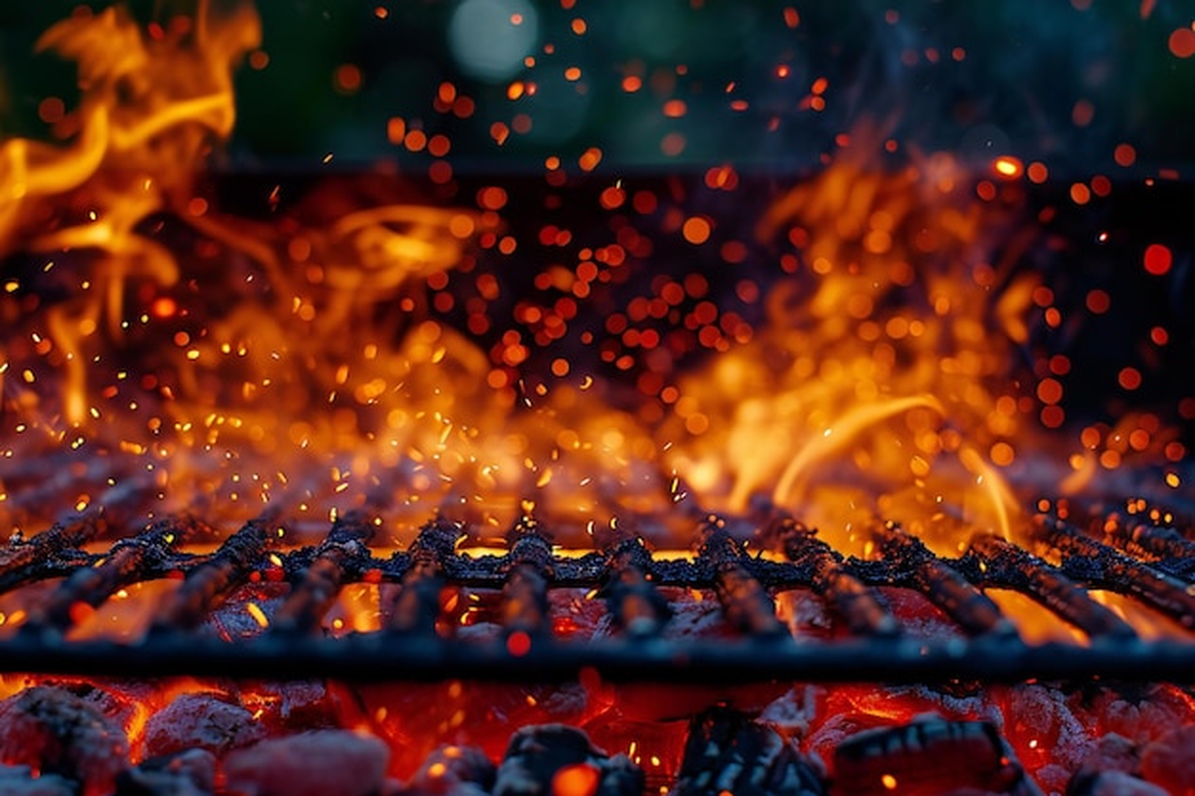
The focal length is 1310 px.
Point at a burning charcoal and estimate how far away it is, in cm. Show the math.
Location: (201, 726)
Edges: (146, 730), (264, 728)
Apparent size = sqrt((264 - 146)**2 + (730 - 728)**2) = 118 px
True size ~ 4.7 cm
Distance = focal length * true size / apparent size = 1310 * 4.7 / 118 = 52.2 cm
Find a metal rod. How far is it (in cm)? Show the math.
Location: (109, 575)
Edges: (21, 630), (195, 520)
Apparent size = sqrt((195 - 21)**2 + (630 - 520)**2) = 206 px
True size ~ 8.4 cm
Distance = focal length * true size / apparent size = 1310 * 8.4 / 206 = 53.4 cm
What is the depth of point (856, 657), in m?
0.46
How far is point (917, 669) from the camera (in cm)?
45.3
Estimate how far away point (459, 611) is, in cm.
59.1
